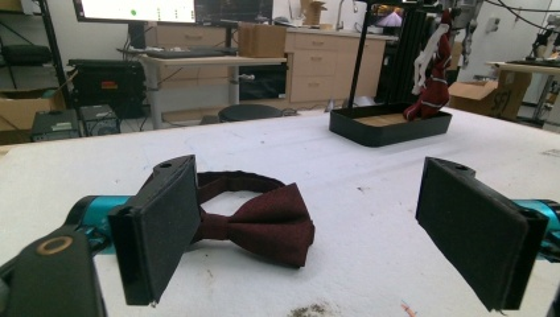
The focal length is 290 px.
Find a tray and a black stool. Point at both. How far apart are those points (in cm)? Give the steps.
Tray: pixel (383, 134), depth ≈ 38.7 cm
Black stool: pixel (238, 112), depth ≈ 135.7 cm
Difference in the image plane ≈ 38.4 cm
Depth difference = 135.7 − 38.7 = 97.0 cm
Distance = √(difference in the image plane² + depth difference²) = √(38.4² + 97.0²) = 104.3 cm
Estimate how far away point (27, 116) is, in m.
1.71
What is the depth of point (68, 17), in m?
2.40
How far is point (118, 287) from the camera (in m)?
0.16
